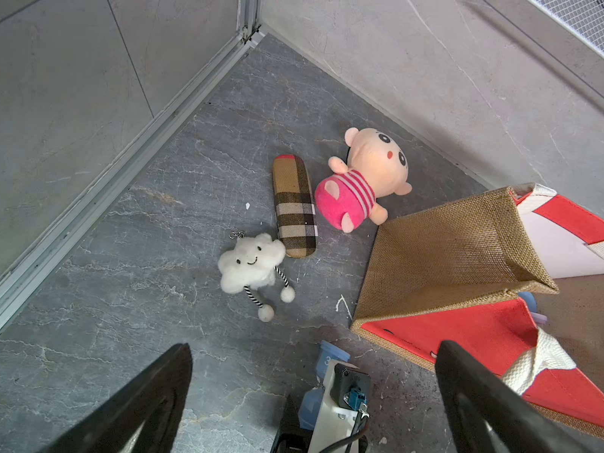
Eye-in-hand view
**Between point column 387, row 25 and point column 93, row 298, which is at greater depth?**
point column 387, row 25

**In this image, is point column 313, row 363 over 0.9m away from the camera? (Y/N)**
N

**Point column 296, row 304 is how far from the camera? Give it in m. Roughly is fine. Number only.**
0.39

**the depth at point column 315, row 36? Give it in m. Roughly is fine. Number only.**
0.49

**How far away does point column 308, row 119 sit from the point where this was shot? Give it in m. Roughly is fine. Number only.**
0.49

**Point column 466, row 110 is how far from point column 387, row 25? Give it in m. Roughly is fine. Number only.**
0.21

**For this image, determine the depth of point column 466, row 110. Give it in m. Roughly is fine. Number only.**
0.47

